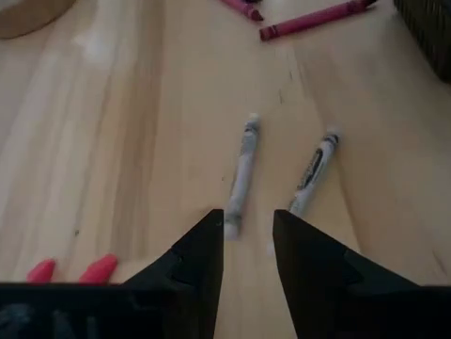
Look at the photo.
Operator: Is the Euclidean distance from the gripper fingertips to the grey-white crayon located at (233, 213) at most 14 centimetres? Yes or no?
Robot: yes
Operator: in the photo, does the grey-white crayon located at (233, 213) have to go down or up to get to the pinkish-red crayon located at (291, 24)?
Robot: up
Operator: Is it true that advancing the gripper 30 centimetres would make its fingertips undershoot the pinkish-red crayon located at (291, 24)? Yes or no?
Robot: no
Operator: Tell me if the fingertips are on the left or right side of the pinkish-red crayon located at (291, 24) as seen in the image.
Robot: left
